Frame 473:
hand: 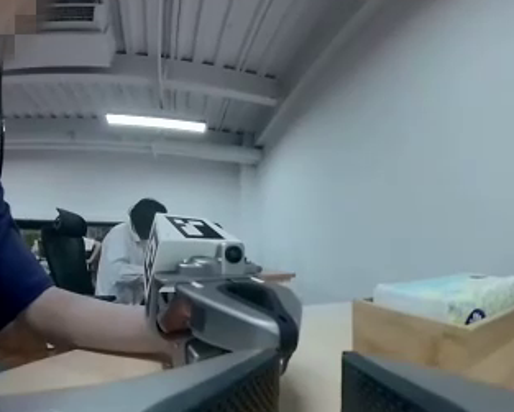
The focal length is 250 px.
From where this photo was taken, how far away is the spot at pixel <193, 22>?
7.7 feet
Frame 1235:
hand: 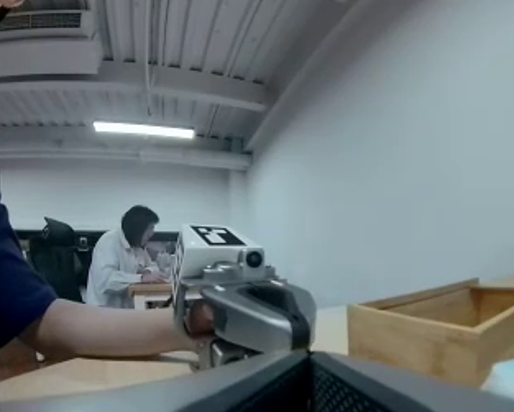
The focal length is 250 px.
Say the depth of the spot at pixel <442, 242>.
3.2 feet
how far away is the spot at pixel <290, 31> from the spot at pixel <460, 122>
7.1 feet
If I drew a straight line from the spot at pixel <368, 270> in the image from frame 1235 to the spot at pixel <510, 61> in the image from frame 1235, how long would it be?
4.5 feet
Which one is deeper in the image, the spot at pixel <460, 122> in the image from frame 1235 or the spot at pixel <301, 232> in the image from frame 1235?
The spot at pixel <301, 232> in the image from frame 1235
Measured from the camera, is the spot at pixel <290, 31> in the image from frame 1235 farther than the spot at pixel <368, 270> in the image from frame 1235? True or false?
True
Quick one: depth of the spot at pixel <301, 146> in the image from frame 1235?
7.7 feet
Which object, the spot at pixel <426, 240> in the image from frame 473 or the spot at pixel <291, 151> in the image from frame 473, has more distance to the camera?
The spot at pixel <291, 151> in the image from frame 473
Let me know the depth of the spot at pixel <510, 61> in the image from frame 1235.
2.2 feet
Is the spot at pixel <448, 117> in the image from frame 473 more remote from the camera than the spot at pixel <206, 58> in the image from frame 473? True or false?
False
